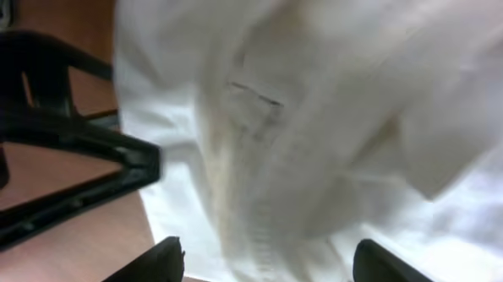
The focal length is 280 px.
### What depth would a depth sensor at the camera report for the white cloth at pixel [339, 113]? Measure in millimetres.
129 mm.

### What up/down adjustment of the end effector, in its own frame, centers it on the white cloth? Measure in millimetres.
33 mm up.

